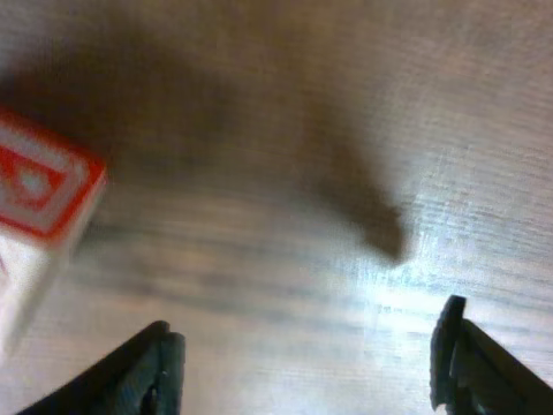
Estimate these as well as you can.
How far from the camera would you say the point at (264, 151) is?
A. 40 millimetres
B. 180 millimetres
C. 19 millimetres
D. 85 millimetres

D. 85 millimetres

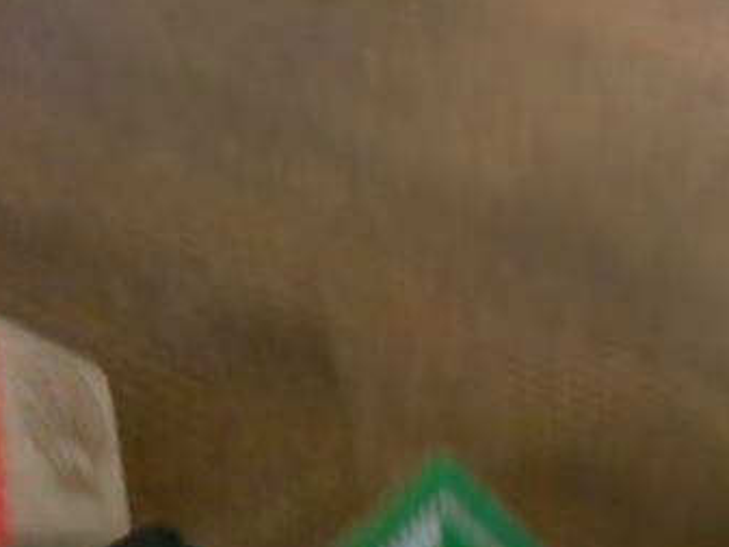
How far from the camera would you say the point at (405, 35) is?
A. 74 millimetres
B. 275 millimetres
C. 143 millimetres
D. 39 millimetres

C. 143 millimetres

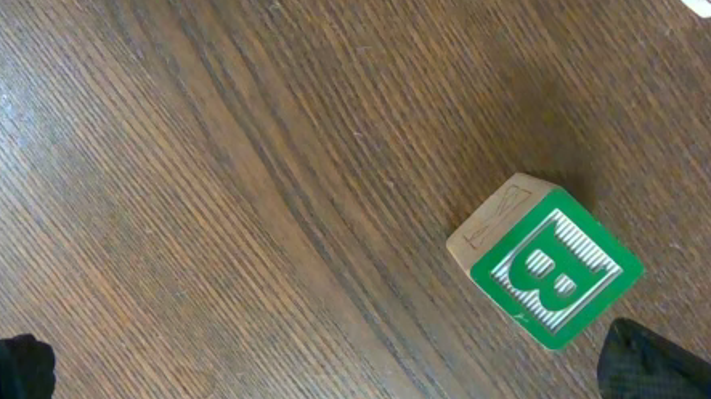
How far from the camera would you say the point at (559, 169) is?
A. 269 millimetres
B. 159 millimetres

B. 159 millimetres

